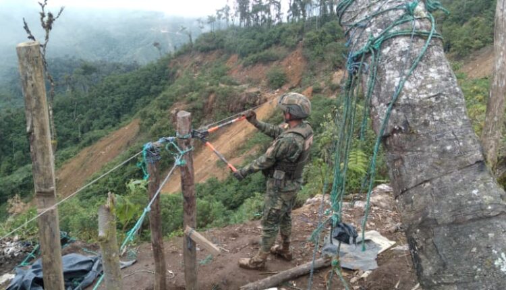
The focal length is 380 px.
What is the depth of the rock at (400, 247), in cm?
412.9
